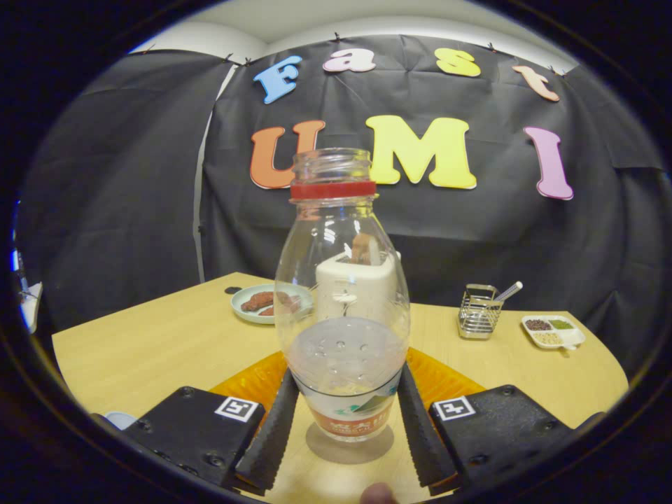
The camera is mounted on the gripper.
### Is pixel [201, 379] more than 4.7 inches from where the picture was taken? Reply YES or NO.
YES

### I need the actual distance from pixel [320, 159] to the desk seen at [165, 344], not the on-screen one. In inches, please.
19.2 inches

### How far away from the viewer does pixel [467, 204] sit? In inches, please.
21.0 inches

